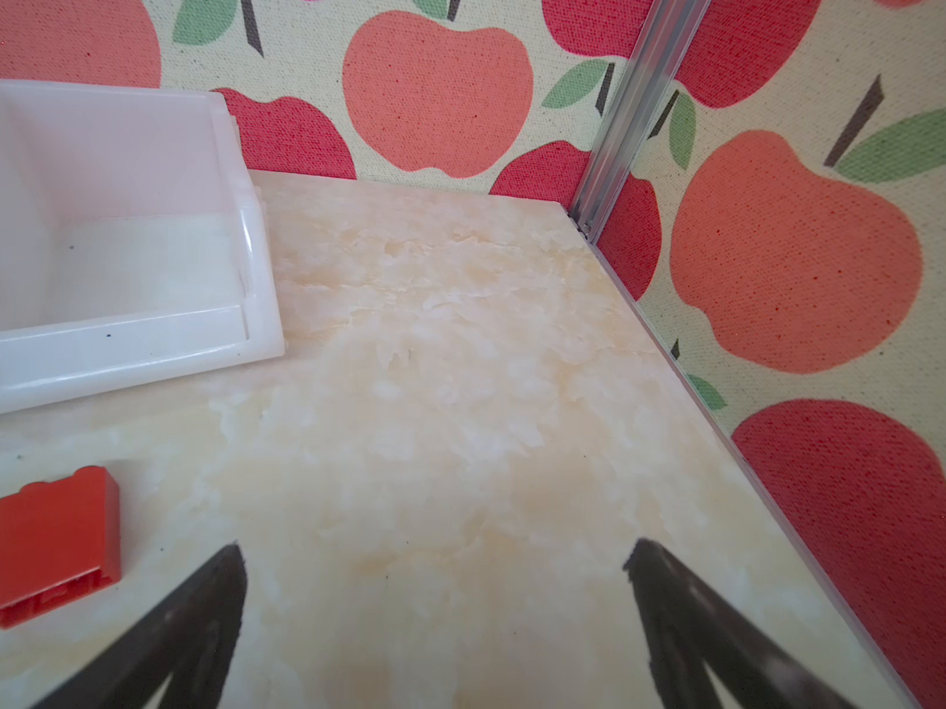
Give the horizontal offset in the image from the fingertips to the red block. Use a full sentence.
The lateral offset of the red block from the gripper fingertips is 0.131 meters to the left.
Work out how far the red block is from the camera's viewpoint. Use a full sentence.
Relative to the camera, the red block sits at a depth of 0.138 meters.
